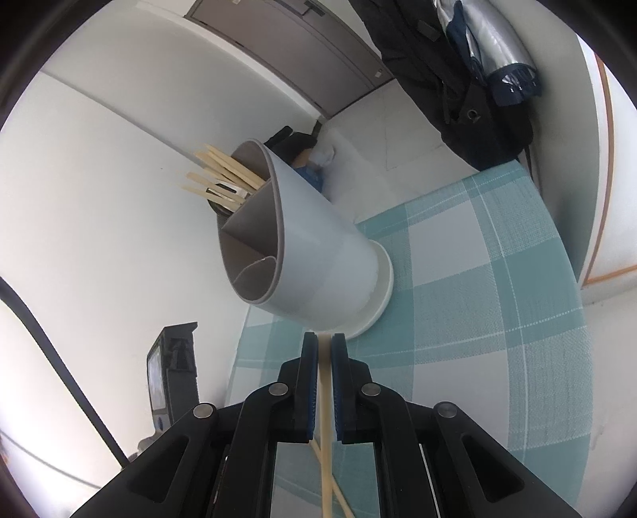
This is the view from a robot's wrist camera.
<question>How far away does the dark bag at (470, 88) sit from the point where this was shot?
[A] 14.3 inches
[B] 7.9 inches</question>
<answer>[B] 7.9 inches</answer>
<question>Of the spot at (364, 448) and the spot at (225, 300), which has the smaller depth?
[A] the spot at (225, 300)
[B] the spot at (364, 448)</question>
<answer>[B] the spot at (364, 448)</answer>
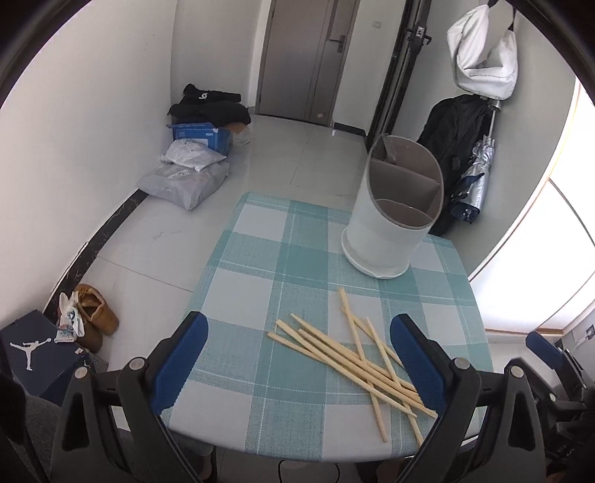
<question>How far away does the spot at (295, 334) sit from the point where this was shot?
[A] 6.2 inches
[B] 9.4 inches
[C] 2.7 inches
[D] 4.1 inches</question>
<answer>[B] 9.4 inches</answer>
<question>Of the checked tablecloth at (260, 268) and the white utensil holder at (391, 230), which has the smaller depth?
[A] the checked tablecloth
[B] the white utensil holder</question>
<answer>[B] the white utensil holder</answer>
